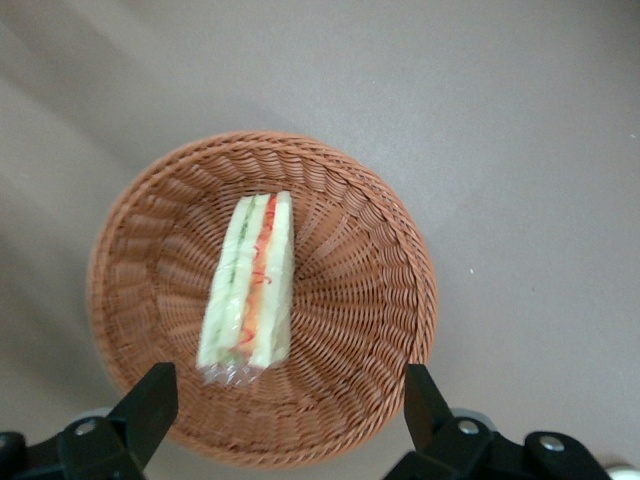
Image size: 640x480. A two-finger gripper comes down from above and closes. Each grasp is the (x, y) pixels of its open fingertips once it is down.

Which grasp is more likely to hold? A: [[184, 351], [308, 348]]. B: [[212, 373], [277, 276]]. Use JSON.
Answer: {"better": "A", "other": "slips"}

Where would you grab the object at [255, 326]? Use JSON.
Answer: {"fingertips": [[183, 321], [306, 331]]}

